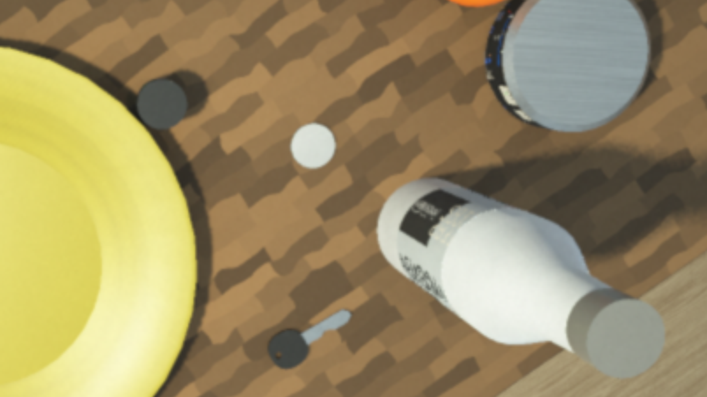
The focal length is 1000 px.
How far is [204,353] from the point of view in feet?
1.91

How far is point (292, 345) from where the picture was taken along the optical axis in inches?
23.29

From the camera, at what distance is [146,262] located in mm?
554

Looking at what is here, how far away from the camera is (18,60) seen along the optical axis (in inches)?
20.22

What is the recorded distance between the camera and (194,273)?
0.55 m

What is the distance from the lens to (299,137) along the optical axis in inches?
22.65

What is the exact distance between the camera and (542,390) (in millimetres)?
1567
